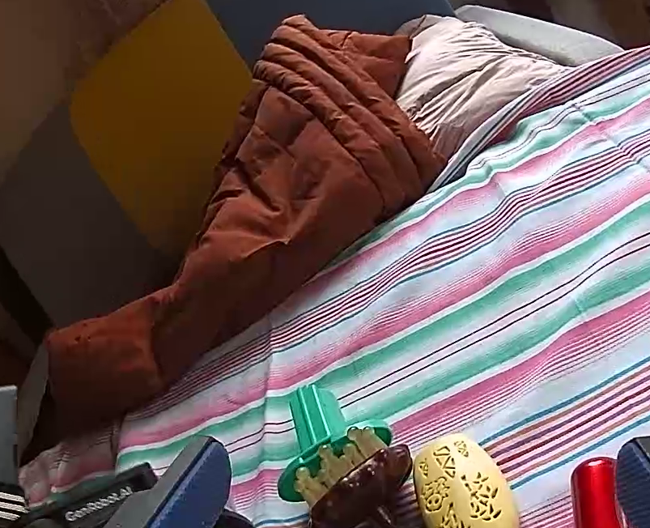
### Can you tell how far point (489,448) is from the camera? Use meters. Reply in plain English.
Looks like 0.232m.

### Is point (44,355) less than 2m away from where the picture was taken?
yes

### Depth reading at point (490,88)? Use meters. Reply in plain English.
Depth: 0.481m.

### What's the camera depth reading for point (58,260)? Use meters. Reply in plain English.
1.044m, roughly.

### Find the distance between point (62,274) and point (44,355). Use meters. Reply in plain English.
Looks like 0.195m.

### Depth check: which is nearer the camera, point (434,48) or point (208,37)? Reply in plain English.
The closer one is point (434,48).

